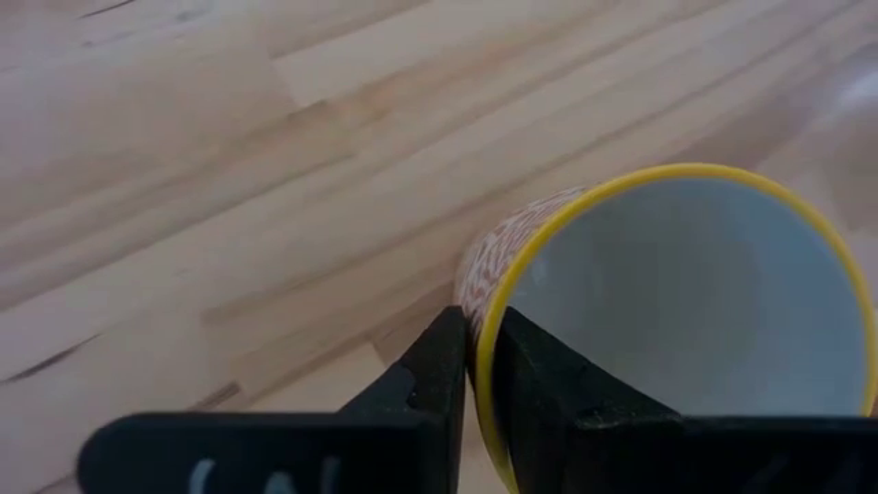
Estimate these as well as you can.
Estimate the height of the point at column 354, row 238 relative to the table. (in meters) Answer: 0.000
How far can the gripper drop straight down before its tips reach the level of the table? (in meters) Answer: 0.081
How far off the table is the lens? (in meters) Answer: 0.185
